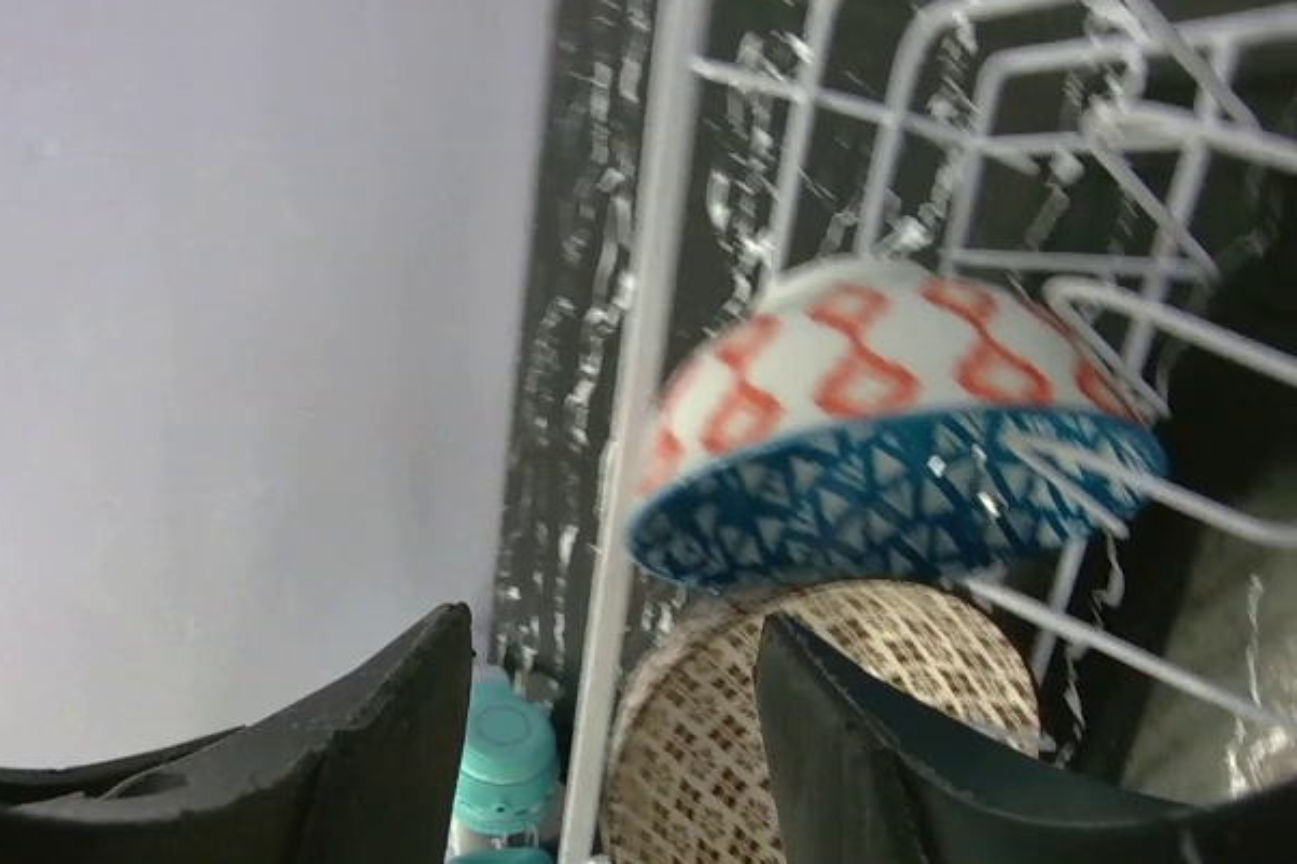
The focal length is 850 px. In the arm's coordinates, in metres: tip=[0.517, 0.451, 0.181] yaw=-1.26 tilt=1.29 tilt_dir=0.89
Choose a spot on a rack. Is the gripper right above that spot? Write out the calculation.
Rack: at (1132, 37)
Going straight down, the gripper lands at: (1137, 606)
Gap right in the picture ≈ 0.012 m
Gap up in the picture ≈ 0.149 m
Picture right, in the arm's axes = (cos(yaw), sin(yaw)) = (cos(-1.26), sin(-1.26)) = (0.306, -0.952)
Picture up, in the arm's axes = (-sin(yaw), cos(yaw)) = (0.952, 0.306)
Move = gap right × picture right + gap up × picture up = 0.012 × (0.306, -0.952) + 0.149 × (0.952, 0.306) = (0.146, 0.034) m
Target = tip + move = (0.517, 0.451) + (0.146, 0.034) = (0.663, 0.485) m
Distance to move = √(0.146² + 0.034²) = 0.150 m
Lined up (within 0.02 m)? 0.150 ≥ 0.02, so no
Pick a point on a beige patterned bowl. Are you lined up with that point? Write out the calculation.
Beige patterned bowl: at (690, 832)
Going straight down, the gripper lands at: (1137, 606)
Gap right in the picture ≈ -0.073 m
Gap up in the picture ≈ -0.065 m
Picture right, in the arm's axes = (cos(yaw), sin(yaw)) = (cos(-1.26), sin(-1.26)) = (0.306, -0.952)
Picture up, in the arm's axes = (-sin(yaw), cos(yaw)) = (0.952, 0.306)
Move = gap right × picture right + gap up × picture up = -0.073 × (0.306, -0.952) + (-0.065) × (0.952, 0.306) = (-0.084, 0.050) m
Target = tip + move = (0.517, 0.451) + (-0.084, 0.050) = (0.433, 0.501) m
Distance to move = √((-0.084)² + 0.050²) = 0.098 m
Lined up (within 0.02 m)? 0.098 ≥ 0.02, so no
